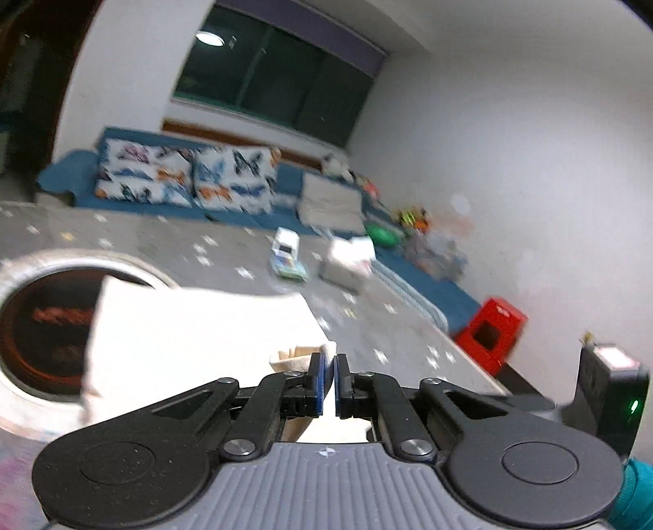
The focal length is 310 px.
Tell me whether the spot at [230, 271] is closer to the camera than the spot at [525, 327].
yes
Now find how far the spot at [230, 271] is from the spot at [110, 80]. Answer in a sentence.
Measured in 3D, the distance from the spot at [110, 80] to the spot at [230, 271] is 1.97 m.
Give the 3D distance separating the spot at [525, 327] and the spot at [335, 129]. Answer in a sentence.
The segment joining the spot at [525, 327] and the spot at [335, 129] has a length of 2.76 m.
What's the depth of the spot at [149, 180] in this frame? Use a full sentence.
The distance from the camera to the spot at [149, 180] comes out to 1.49 m.
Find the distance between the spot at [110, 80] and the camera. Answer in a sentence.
The spot at [110, 80] lies at roughly 1.23 m from the camera.
